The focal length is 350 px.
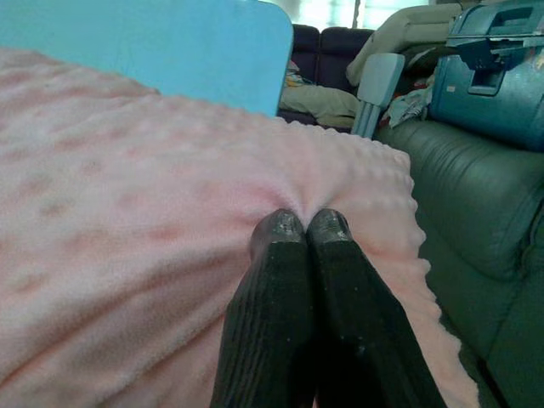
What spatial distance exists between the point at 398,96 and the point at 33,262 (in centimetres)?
130.8

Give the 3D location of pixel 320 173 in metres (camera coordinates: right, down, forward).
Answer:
(0.020, -0.012, 0.144)

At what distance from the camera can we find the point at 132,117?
0.177 m

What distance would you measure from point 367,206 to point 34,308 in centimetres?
11.7

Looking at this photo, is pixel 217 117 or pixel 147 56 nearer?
pixel 217 117

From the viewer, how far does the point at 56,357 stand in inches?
3.14

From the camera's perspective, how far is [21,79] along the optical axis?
0.185 m

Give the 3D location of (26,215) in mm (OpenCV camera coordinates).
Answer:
(-76, 4, 106)

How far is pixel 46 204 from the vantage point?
0.110 metres

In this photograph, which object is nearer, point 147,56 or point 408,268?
point 408,268

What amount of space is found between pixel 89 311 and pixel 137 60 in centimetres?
41.0

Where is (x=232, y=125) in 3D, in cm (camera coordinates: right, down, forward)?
(-2.4, -4.6, 20.3)

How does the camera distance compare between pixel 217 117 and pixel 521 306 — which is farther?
pixel 521 306

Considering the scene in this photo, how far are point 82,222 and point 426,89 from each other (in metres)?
1.228

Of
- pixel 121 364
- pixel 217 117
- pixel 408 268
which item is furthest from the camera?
pixel 217 117

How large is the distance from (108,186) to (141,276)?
0.145ft

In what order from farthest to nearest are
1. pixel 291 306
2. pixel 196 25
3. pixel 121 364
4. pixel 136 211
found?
pixel 196 25, pixel 136 211, pixel 121 364, pixel 291 306

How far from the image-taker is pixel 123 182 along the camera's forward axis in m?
0.121

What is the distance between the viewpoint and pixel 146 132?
16.6cm

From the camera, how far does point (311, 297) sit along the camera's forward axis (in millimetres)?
63

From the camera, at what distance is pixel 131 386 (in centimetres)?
8.4

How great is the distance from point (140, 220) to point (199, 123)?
0.103 m

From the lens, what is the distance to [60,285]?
0.286 feet
